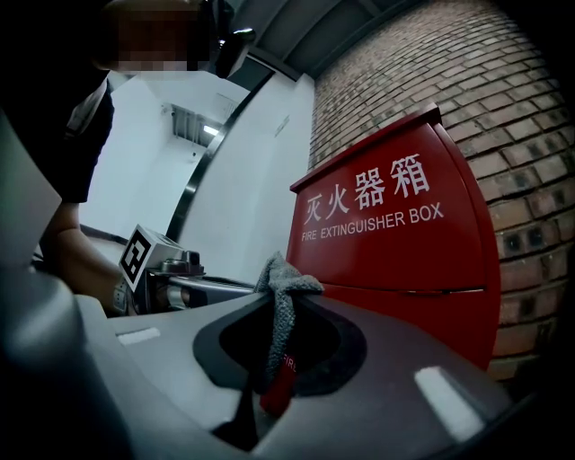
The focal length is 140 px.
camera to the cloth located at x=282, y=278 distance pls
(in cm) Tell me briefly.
Maybe 10.7cm.

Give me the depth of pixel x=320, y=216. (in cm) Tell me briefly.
Close to 26.1cm.

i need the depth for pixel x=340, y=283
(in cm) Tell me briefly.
Somewhere near 18.3cm.

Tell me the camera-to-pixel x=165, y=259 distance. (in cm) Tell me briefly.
I'd say 13.5cm.

